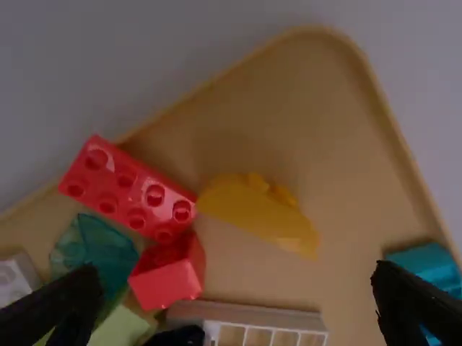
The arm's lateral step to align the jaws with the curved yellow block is 1 cm right.
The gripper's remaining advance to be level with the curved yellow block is 4 cm.
